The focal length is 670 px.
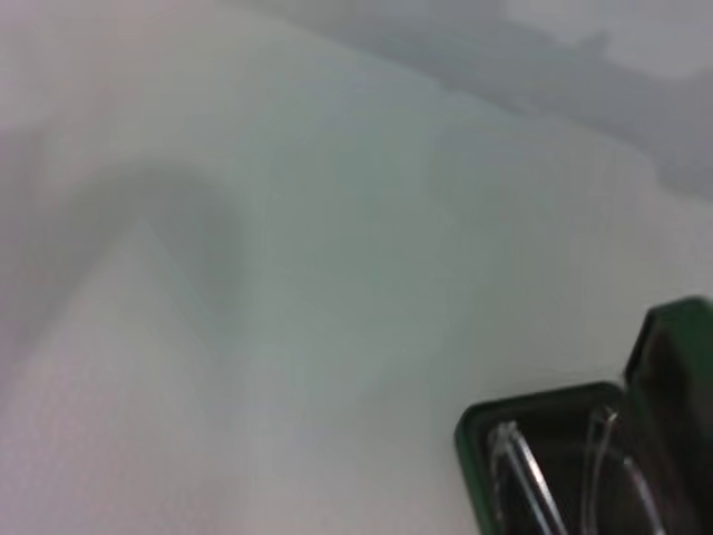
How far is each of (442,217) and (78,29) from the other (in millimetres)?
204

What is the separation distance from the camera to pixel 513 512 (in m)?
0.21

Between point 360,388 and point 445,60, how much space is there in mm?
188

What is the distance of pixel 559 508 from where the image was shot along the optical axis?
214 mm

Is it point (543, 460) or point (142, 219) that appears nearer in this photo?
point (543, 460)

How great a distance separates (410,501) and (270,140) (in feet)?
0.55

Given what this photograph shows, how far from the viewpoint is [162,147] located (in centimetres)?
29.4

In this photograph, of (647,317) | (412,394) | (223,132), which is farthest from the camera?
(223,132)

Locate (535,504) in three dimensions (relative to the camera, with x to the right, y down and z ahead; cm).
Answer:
(5.4, 7.4, 21.4)

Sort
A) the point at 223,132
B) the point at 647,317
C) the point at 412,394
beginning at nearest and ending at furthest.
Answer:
1. the point at 647,317
2. the point at 412,394
3. the point at 223,132

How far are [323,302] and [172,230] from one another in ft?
0.22

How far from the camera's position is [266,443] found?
22.6cm

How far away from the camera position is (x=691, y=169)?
318 mm

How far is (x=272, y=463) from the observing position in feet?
0.73

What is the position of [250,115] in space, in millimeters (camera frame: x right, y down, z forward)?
(-52, -71, 310)

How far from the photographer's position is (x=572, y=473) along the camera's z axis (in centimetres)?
21.9

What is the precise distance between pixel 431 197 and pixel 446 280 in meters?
0.04

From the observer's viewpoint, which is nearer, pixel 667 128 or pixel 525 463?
pixel 525 463

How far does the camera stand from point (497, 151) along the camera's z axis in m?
0.31

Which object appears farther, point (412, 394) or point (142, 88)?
point (142, 88)

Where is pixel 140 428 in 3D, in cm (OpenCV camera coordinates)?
(-7.4, 5.3, 22.5)

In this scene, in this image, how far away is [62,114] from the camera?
302 mm

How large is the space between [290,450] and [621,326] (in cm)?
13.8
